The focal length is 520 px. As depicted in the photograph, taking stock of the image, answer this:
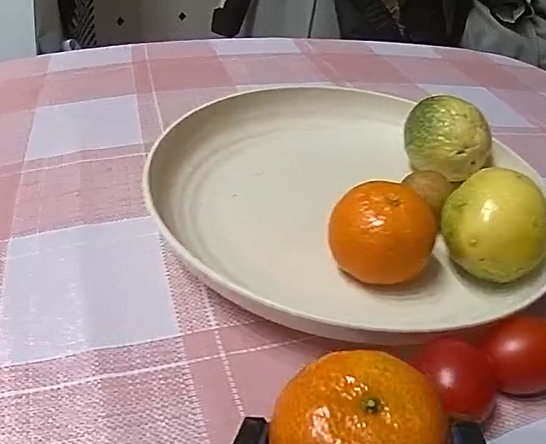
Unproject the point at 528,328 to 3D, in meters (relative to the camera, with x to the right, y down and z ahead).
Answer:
(0.088, 0.036, 0.164)

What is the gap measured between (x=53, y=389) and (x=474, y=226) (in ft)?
0.55

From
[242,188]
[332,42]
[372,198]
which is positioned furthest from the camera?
[332,42]

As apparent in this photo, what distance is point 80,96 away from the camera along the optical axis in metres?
0.36

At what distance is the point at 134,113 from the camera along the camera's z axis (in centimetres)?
33.6

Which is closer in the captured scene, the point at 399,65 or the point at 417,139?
the point at 417,139

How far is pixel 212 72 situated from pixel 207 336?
265mm

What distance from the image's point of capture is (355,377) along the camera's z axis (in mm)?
107

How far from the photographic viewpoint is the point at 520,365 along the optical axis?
0.16 meters

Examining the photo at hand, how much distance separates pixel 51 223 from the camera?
23.9cm

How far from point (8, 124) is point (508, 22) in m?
1.00

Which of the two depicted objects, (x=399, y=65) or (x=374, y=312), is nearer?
(x=374, y=312)

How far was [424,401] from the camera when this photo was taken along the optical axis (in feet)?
0.35

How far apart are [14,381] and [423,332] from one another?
14.3cm

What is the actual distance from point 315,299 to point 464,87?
0.32 m

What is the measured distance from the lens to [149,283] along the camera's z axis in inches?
8.24

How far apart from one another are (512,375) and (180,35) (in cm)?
159.3

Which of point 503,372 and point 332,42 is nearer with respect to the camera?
point 503,372

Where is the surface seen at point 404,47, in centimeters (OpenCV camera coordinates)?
(12.7, -18.2, 50.5)

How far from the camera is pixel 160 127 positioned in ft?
1.05

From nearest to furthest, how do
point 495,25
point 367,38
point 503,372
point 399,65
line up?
point 503,372, point 399,65, point 367,38, point 495,25

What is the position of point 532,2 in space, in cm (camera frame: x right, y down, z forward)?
(56.8, -52.9, 103.0)

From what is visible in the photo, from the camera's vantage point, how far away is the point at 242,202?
0.25 meters
